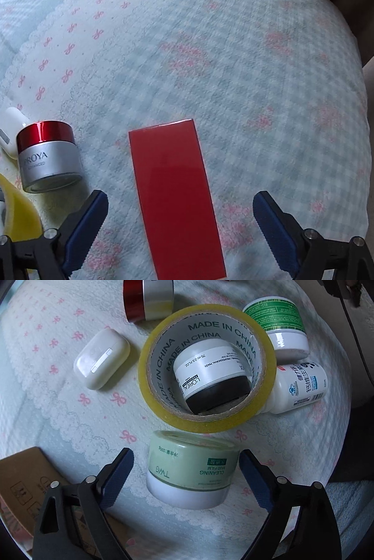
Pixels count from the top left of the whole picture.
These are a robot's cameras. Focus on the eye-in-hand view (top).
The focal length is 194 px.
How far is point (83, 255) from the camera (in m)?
0.069
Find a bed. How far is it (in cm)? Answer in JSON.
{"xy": [242, 51], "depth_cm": 18.2}
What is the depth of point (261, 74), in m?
0.175
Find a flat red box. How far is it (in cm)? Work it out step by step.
Location: (176, 202)
Edge pixels: (141, 212), (211, 198)
Apparent size = sqrt((211 - 141)^2 + (212 - 198)^2) = 71 px
Real size: about 4.1 cm
Distance from the camera = focal length * real size / apparent size = 194 * 4.1 / 71 = 11.2 cm
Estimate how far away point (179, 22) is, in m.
0.192
